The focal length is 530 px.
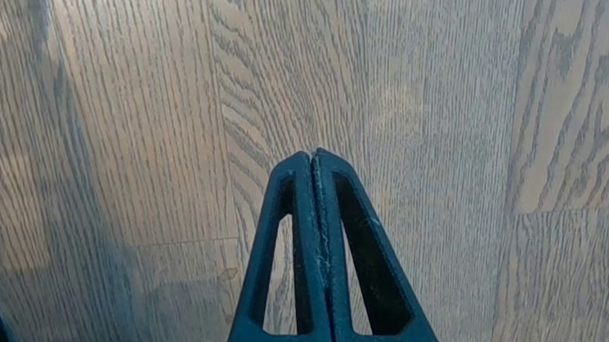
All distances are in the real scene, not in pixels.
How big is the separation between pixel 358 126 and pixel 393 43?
2.93 inches

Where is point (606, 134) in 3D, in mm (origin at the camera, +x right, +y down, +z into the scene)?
(262, -31, 478)

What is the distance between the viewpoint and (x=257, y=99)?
451mm

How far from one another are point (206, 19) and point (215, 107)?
0.07m

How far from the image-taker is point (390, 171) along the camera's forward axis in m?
0.48

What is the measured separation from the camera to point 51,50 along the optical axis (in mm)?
427

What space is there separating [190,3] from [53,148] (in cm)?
17.9

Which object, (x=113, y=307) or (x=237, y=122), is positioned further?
(x=113, y=307)

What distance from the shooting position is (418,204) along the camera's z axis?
49.1 centimetres

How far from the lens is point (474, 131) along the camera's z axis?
468 millimetres

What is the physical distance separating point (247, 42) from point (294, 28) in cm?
4.0

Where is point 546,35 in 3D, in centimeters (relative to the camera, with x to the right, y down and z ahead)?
(19.4, -10.9, 44.3)

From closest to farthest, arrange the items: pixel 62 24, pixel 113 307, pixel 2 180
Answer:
pixel 62 24, pixel 2 180, pixel 113 307

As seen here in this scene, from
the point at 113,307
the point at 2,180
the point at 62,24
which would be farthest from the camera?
the point at 113,307

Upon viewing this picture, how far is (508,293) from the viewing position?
0.53 metres

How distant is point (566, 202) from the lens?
0.50 metres

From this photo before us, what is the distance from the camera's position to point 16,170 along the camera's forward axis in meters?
0.46

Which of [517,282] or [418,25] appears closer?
[418,25]

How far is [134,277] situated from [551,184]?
0.40 m

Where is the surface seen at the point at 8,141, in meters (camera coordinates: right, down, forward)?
(-0.265, -0.026, 0.453)

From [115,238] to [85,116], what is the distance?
12.2 cm

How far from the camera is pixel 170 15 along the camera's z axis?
0.42 metres

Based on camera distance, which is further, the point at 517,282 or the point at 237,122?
the point at 517,282
